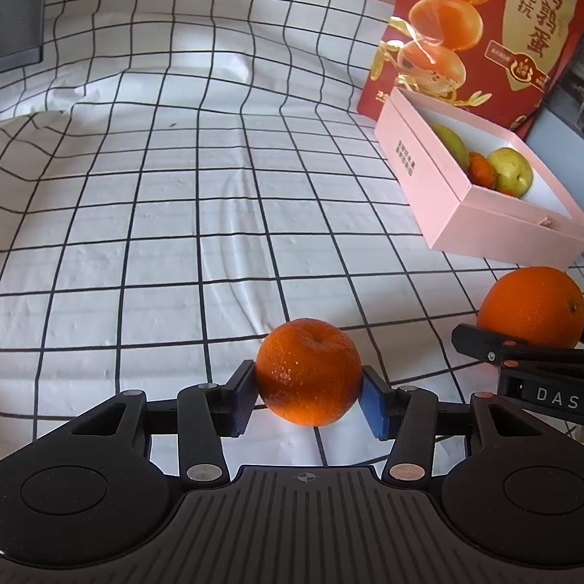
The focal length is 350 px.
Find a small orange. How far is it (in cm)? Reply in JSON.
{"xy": [308, 363], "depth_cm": 12.6}
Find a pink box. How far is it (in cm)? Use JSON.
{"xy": [461, 218], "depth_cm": 23.9}
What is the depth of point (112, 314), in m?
0.171
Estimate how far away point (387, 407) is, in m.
0.102
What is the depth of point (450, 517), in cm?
4.6
